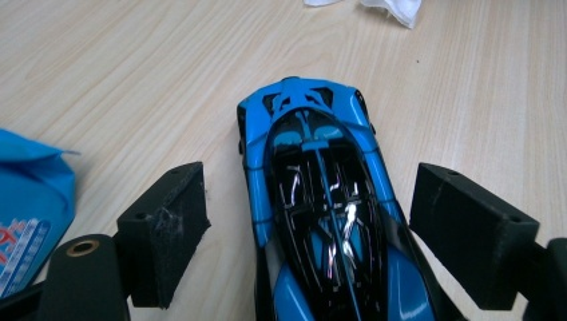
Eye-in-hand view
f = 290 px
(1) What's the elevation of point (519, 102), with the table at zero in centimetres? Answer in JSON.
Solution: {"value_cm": 0.0}
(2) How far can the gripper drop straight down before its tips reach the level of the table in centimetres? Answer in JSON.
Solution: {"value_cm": 3.6}
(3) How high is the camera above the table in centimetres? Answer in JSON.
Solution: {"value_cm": 13.8}
